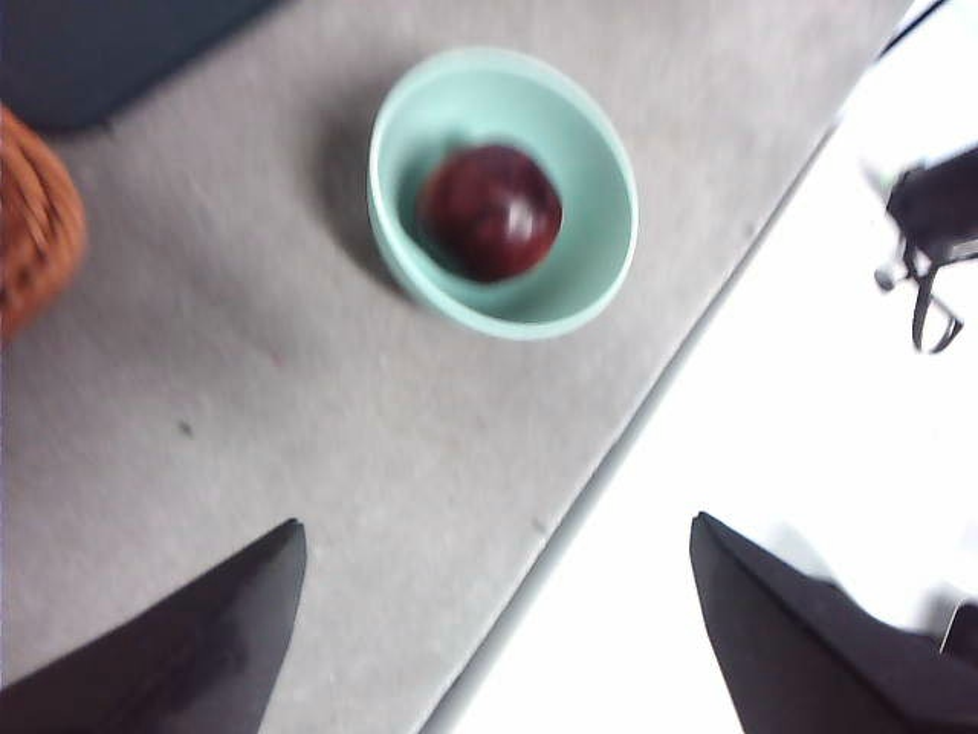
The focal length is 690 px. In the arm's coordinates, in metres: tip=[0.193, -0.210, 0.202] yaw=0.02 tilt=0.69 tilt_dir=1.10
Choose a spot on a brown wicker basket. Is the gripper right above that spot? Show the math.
Brown wicker basket: pixel (42, 214)
Spot straight below the gripper: (343, 537)
Offset right in the image ≈ -0.104 m
Offset up in the image ≈ 0.093 m
Image right, in the arm's axes = (cos(yaw), sin(yaw)) = (cos(0.02), sin(0.02)) = (1.000, 0.020)
Image up, in the arm's axes = (-sin(yaw), cos(yaw)) = (-0.020, 1.000)
Move = offset right · image right + offset up · image up = -0.104 · (1.000, 0.020) + 0.093 · (-0.020, 1.000) = (-0.106, 0.091) m
Target = tip + move = (0.193, -0.210) + (-0.106, 0.091) = (0.087, -0.119) m
Distance to move = √((-0.106)² + 0.091²) = 0.140 m
Lined up (within 0.02 m)? 0.140 ≥ 0.02, so no
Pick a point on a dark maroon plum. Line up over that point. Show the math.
Dark maroon plum: pixel (491, 210)
Spot straight below the gripper: (343, 537)
Offset right in the image ≈ 0.043 m
Offset up in the image ≈ 0.127 m
Image right, in the arm's axes = (cos(yaw), sin(yaw)) = (cos(0.02), sin(0.02)) = (1.000, 0.020)
Image up, in the arm's axes = (-sin(yaw), cos(yaw)) = (-0.020, 1.000)
Move = offset right · image right + offset up · image up = 0.043 · (1.000, 0.020) + 0.127 · (-0.020, 1.000) = (0.040, 0.128) m
Target = tip + move = (0.193, -0.210) + (0.040, 0.128) = (0.233, -0.082) m
Distance to move = √(0.040² + 0.128²) = 0.134 m
Already lined up (within 0.02 m)? 0.134 ≥ 0.02, so no
